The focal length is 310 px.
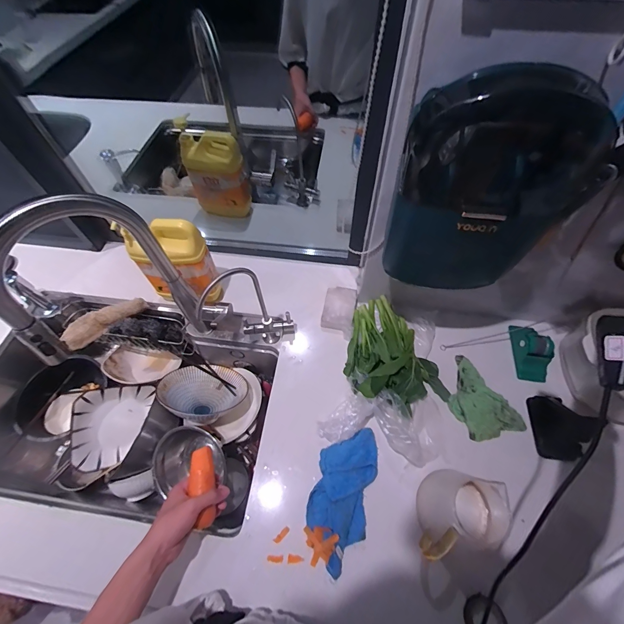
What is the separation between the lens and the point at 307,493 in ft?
1.786

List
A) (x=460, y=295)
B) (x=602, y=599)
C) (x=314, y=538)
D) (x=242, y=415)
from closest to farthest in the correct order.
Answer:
(x=602, y=599)
(x=314, y=538)
(x=460, y=295)
(x=242, y=415)

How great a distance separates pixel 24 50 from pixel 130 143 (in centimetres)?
88.1

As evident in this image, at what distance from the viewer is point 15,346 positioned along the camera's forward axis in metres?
0.720

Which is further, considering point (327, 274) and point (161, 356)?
point (161, 356)

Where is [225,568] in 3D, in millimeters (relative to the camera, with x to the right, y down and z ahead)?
(-138, 406, 496)

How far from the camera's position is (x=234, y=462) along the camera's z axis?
0.742m

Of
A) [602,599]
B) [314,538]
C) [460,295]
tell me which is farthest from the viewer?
[460,295]

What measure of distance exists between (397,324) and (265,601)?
0.532 metres

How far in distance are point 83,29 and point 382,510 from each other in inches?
106.45

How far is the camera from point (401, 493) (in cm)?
54.4

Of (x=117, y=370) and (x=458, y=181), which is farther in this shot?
(x=117, y=370)

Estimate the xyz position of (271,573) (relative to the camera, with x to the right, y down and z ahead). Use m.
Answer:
(-0.063, 0.412, 0.492)

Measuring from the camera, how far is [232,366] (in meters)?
0.822

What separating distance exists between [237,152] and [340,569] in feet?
2.860

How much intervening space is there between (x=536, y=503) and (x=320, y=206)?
2.730ft

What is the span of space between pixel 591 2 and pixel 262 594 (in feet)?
2.668

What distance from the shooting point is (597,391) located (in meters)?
0.593

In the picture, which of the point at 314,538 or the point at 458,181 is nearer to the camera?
the point at 458,181

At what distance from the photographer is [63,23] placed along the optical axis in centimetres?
174.8

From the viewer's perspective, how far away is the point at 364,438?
0.580 metres

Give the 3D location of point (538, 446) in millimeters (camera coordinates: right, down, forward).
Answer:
(426, 253, 587)

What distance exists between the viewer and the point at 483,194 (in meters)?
0.396
